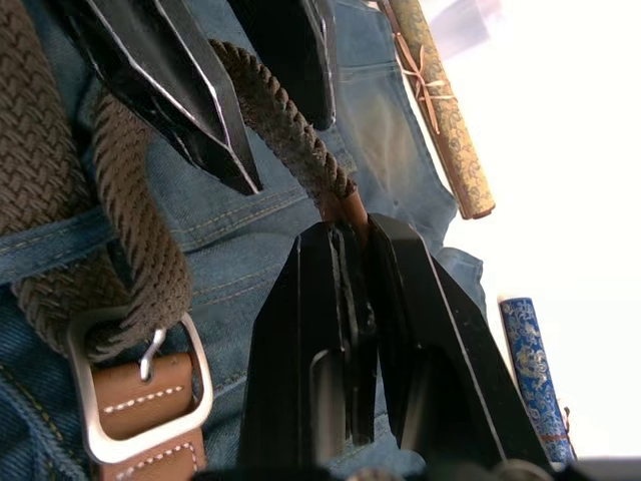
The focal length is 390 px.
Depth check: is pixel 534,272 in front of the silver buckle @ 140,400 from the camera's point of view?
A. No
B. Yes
A
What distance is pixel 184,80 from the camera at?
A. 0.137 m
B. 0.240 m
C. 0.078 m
C
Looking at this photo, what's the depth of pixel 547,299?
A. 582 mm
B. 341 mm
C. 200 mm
A
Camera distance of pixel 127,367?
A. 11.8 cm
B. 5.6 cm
A
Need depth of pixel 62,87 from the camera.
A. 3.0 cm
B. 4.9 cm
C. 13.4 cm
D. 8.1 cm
C
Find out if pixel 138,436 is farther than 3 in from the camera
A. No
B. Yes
B
